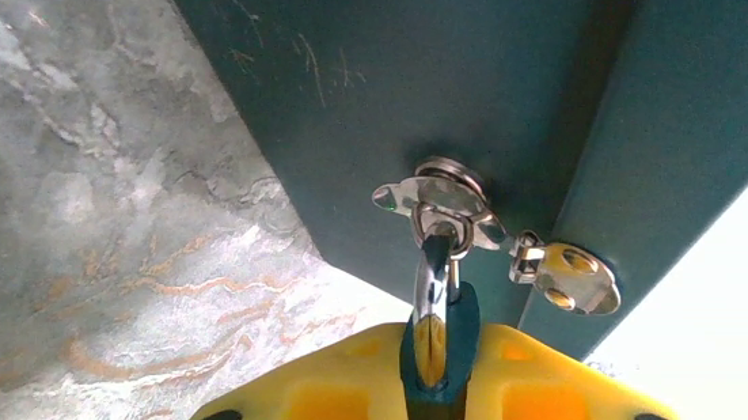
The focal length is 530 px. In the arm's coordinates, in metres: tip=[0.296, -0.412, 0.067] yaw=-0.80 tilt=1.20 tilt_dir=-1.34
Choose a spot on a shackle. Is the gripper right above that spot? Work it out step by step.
Shackle: at (432, 299)
Going straight down, the gripper lands at: (211, 251)
Offset right in the image: about 0.004 m
Offset up in the image: about 0.017 m, after correcting for the viewing angle (in raw pixels, the point is below the landing spot)
Image right, in the arm's axes = (cos(yaw), sin(yaw)) = (cos(-0.80), sin(-0.80)) = (0.697, -0.717)
Image up, in the arm's axes = (-sin(yaw), cos(yaw)) = (0.717, 0.697)
Move = offset right * image right + offset up * image up = 0.004 * (0.697, -0.717) + 0.017 * (0.717, 0.697) = (0.015, 0.009) m
New position = tip + move = (0.296, -0.412) + (0.015, 0.009) = (0.311, -0.403) m
Distance to move = sqrt(0.015^2 + 0.009^2) = 0.017 m
Lined up (within 0.02 m)? 0.017 < 0.02, so yes
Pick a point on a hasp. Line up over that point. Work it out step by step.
Hasp: at (436, 200)
Going straight down, the gripper lands at: (211, 251)
Offset right in the image: about 0.019 m
Offset up in the image: about 0.018 m
Image right, in the arm's axes = (cos(yaw), sin(yaw)) = (cos(-0.80), sin(-0.80)) = (0.697, -0.717)
Image up, in the arm's axes = (-sin(yaw), cos(yaw)) = (0.717, 0.697)
Move = offset right * image right + offset up * image up = 0.019 * (0.697, -0.717) + 0.018 * (0.717, 0.697) = (0.026, -0.001) m
New position = tip + move = (0.296, -0.412) + (0.026, -0.001) = (0.322, -0.413) m
Distance to move = sqrt(0.026^2 + (-0.001)^2) = 0.026 m
Lined up before the move (within 0.02 m)? 0.026 >= 0.02, so no
